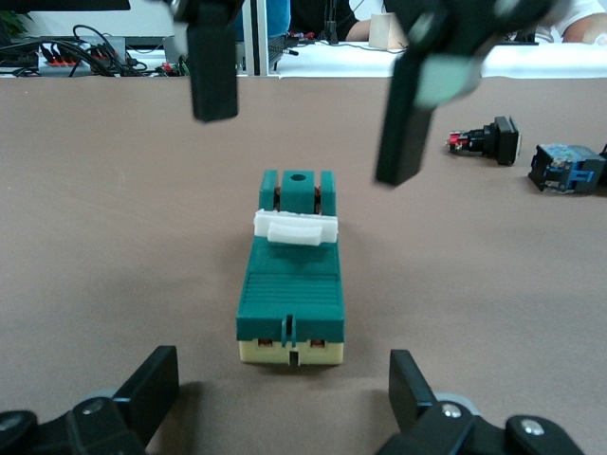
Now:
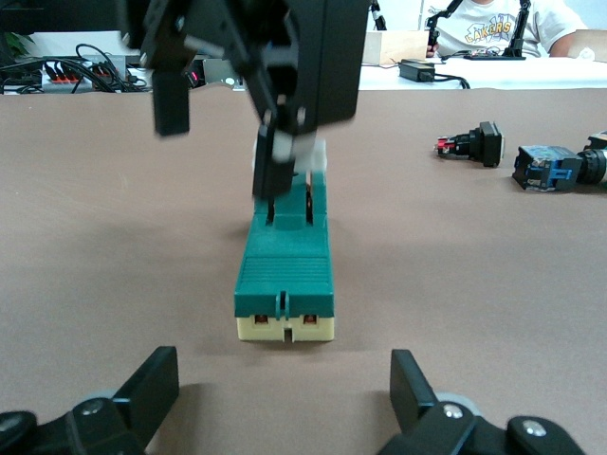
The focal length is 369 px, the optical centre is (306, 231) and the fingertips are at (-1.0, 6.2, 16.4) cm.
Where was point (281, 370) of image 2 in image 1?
[286, 397]
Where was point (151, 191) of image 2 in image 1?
[150, 188]
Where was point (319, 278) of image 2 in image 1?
[328, 299]
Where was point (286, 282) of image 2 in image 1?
[293, 303]
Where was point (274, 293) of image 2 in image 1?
[280, 316]
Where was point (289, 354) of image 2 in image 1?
[295, 379]
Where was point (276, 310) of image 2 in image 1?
[282, 335]
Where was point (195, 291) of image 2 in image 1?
[195, 303]
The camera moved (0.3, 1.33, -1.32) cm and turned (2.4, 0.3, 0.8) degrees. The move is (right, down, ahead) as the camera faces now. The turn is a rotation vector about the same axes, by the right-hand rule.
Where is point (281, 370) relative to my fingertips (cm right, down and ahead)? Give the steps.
In image 1: (286, 397)
Lens distortion: small
Without the rotation = (286, 397) rotated by (-2.4, -0.3, -0.8) degrees = (286, 416)
Shift in y = 416 - 370 = 46 px
Pixels from centre = 416 - 231 = 185 px
Depth = (focal length · move down - pixels from centre · move ahead) / shift = (369 · 1.33 - 185 · (-1.32)) / 46 = (490.77 - (-244.2)) / 46 = 734.97 / 46 = 16.0 cm
Right of the camera = (x - centre x) · depth / focal length = (281 - 306) · 16.0 / 369 = -1.1 cm
Down from the camera = (y - centre y) · depth / focal length = (370 - 231) · 16.0 / 369 = 6.0 cm
Offset = (right, down, depth) - fingertips = (-1.1, 6.0, 16.0) - (-1.0, 6.2, 16.4) = (-0.1, -0.2, -0.4) cm
Would closing now pinch that exact spot? yes
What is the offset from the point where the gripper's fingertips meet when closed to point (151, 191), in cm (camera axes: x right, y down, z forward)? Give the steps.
In image 1: (150, 188)
Lens distortion: small
Without the rotation = (150, 188) rotated by (-2.4, -0.3, -0.8) degrees = (148, 206)
Shift in y = 206 - 191 = 15 px
Pixels from centre = 206 - 231 = -25 px
Depth = (focal length · move down - pixels from centre · move ahead) / shift = (369 · 1.33 - (-25) · (-1.32)) / 15 = (490.77 - 33) / 15 = 457.77 / 15 = 30.5 cm
Right of the camera = (x - centre x) · depth / focal length = (151 - 306) · 30.5 / 369 = -12.8 cm
Down from the camera = (y - centre y) · depth / focal length = (191 - 231) · 30.5 / 369 = -3.3 cm
Offset = (right, down, depth) - fingertips = (-12.8, -3.3, 30.5) - (-1.0, 6.2, 16.4) = (-11.8, -9.5, 14.1) cm
Would closing now pinch that exact spot? no
